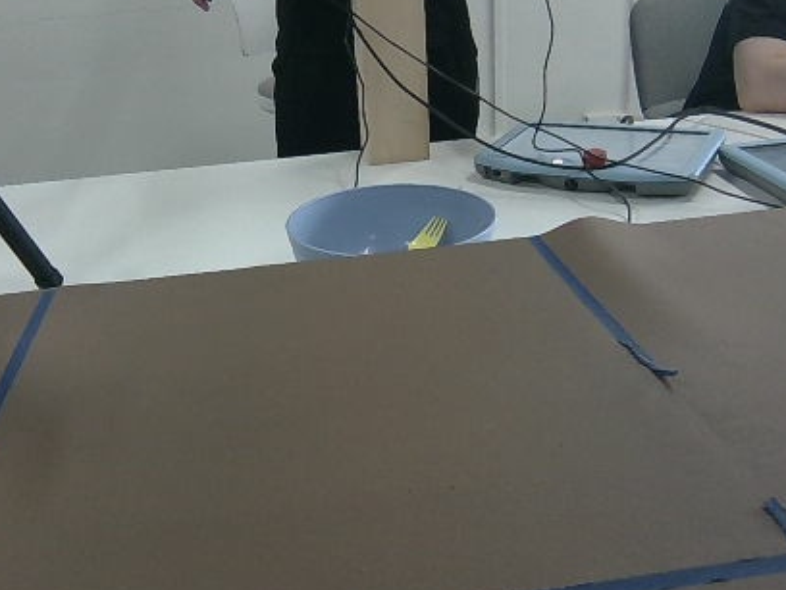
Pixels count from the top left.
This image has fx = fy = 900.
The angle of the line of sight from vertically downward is 64 deg.
